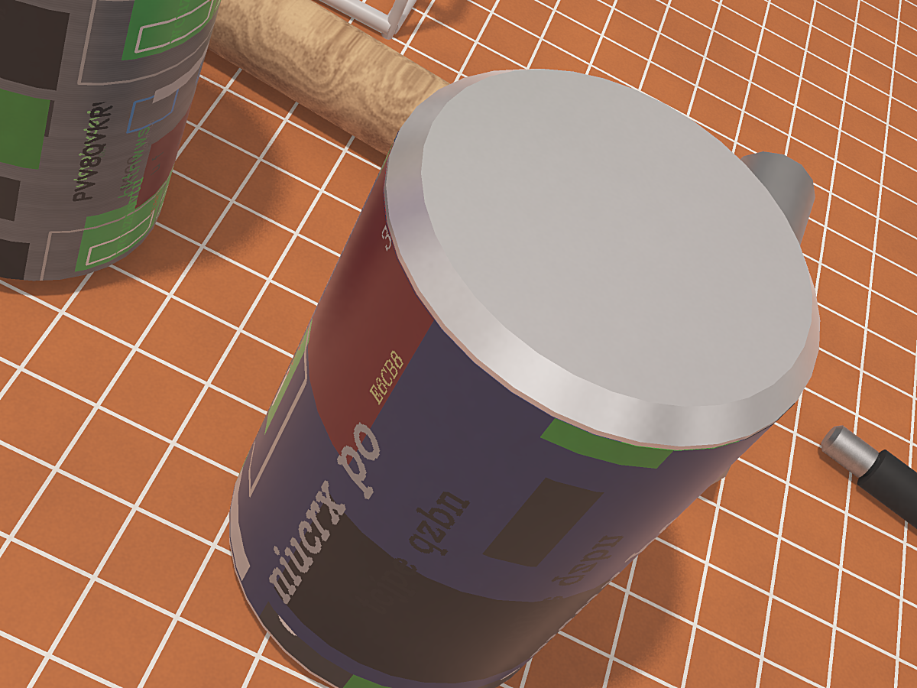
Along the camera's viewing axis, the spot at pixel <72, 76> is 0.230m out.
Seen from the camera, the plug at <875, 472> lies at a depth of 0.331m.
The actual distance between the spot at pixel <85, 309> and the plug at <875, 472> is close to 0.201m.
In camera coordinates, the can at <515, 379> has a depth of 0.173m.
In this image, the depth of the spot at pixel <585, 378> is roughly 0.173m.
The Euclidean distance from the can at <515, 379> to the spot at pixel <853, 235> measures 0.263m.
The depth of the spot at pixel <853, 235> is 0.404m.
